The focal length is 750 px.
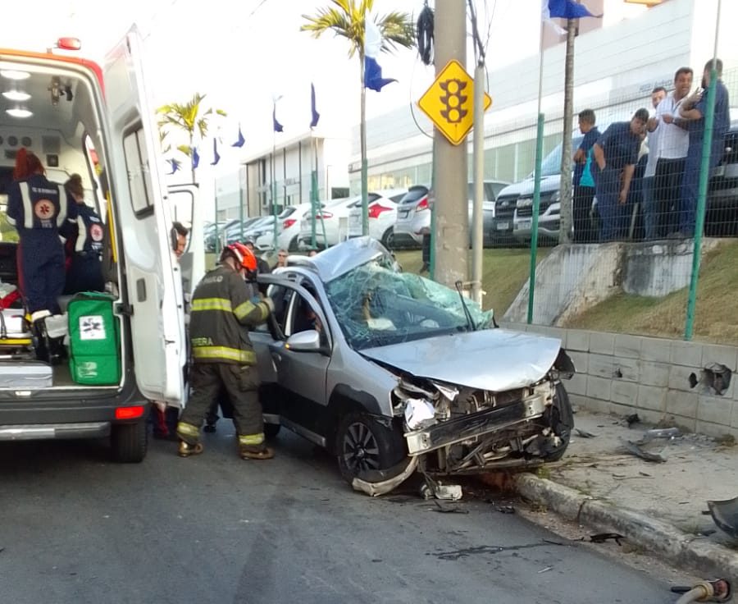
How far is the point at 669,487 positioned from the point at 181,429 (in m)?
3.76

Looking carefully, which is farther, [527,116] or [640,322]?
[527,116]

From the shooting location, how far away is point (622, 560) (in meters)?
4.25

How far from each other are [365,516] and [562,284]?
15.5 ft

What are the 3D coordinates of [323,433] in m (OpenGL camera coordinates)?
(-0.35, -1.00, -5.72)

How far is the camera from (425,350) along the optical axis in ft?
17.5

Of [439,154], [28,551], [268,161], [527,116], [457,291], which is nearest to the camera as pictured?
[28,551]

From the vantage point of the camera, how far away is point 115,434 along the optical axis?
582 centimetres

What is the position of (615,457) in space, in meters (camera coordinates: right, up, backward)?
(1.91, -1.21, -5.85)

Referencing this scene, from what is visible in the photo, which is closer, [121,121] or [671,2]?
[121,121]

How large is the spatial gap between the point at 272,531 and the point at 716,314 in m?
4.62

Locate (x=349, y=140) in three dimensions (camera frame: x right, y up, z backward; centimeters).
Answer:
(-95, 794, -3706)

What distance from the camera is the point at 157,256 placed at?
4.89 m

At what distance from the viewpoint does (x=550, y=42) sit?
83.7 feet

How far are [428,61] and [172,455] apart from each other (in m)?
7.36

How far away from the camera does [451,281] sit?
7.66m

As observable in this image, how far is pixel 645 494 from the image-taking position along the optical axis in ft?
16.4

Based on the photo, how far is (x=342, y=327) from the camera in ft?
18.7

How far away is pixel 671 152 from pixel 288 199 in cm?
1686

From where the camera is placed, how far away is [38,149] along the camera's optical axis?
8.23 m

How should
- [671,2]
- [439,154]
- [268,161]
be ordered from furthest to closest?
1. [268,161]
2. [671,2]
3. [439,154]

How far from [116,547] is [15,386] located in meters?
1.36

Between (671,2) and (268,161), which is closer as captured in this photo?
(671,2)
